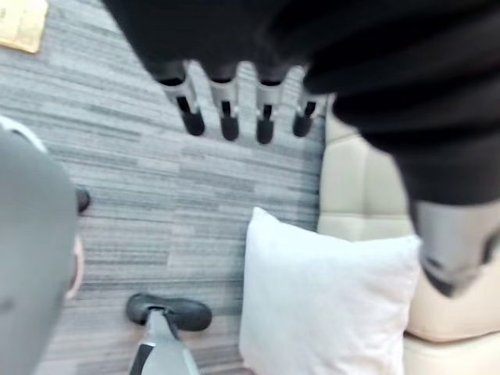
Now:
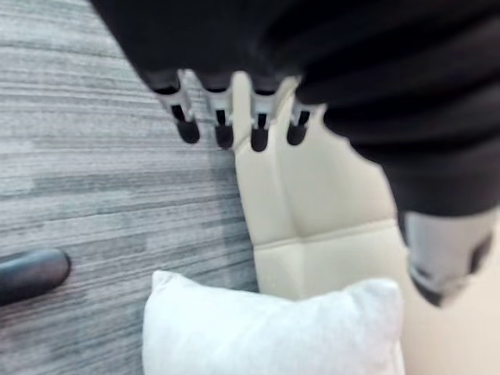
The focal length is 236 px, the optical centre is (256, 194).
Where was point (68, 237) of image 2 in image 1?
[216, 169]
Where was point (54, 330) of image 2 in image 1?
[199, 221]
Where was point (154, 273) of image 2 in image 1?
[254, 207]
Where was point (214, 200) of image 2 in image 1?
[299, 173]
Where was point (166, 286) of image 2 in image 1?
[262, 218]
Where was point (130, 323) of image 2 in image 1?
[236, 232]
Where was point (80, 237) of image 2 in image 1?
[222, 171]
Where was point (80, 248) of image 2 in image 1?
[220, 177]
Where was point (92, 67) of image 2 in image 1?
hidden
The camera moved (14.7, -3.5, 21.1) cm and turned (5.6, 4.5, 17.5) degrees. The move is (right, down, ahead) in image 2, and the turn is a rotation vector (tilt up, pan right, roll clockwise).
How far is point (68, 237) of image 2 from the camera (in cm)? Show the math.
In image 1: (216, 169)
Lens distortion: small
With the camera's turn undone = (216, 169) rotated by (-5.6, -4.5, -17.5) degrees = (195, 208)
Shift in x = 195 − 68 = 127 px
Pixels from centre = 195 − 256 = -61 px
Depth = (focal length × move right − pixels from centre × move ahead) / shift = (236 × 14.7 − (-61) × 21.1) / 127 = (3469.2 − (-1287.1)) / 127 = 4756.3 / 127 = 37.5 cm
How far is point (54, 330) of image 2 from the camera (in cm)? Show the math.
In image 1: (199, 221)
Lens distortion: small
With the camera's turn undone = (199, 221) rotated by (-5.6, -4.5, -17.5) degrees = (193, 265)
Shift in x = 193 − 54 = 139 px
Pixels from centre = 193 − 256 = -63 px
Depth = (focal length × move right − pixels from centre × move ahead) / shift = (236 × 14.7 − (-63) × 21.1) / 139 = (3469.2 − (-1329.3)) / 139 = 4798.5 / 139 = 34.5 cm
